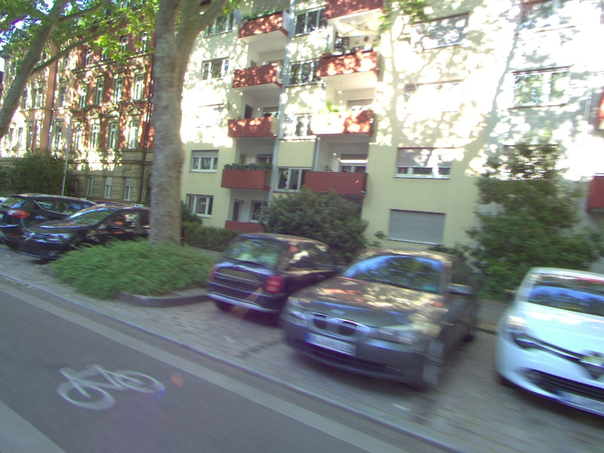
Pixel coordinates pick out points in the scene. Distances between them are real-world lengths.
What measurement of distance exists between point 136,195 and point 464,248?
71.2 ft

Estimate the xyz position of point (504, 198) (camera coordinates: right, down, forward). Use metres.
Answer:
(6.61, -0.87, 12.13)

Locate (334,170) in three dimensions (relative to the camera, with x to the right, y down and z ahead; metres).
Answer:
(1.74, -2.84, 19.88)

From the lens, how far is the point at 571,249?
1091 cm

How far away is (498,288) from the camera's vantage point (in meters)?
11.4

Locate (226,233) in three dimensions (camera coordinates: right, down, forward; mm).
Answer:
(-3604, 349, 17757)

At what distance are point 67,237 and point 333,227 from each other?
8965mm

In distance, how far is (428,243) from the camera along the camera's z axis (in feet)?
52.6

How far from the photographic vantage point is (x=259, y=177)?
65.6 ft

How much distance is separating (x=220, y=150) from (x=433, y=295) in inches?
783

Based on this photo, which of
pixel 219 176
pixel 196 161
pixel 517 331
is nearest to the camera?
pixel 517 331

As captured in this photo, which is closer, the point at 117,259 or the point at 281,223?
the point at 117,259

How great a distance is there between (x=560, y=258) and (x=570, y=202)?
1.70 metres

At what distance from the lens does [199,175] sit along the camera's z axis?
23.5m

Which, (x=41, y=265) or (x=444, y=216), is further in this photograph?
(x=444, y=216)

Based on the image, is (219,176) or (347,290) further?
(219,176)

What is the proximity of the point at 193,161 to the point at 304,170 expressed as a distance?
8.51m

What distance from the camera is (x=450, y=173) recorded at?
15.8m

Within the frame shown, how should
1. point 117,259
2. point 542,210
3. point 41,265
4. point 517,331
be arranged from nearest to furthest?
point 517,331 → point 117,259 → point 41,265 → point 542,210

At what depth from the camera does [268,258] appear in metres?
7.32

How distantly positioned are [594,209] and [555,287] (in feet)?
29.5

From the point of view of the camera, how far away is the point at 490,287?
1256 cm

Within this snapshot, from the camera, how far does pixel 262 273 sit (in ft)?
19.1
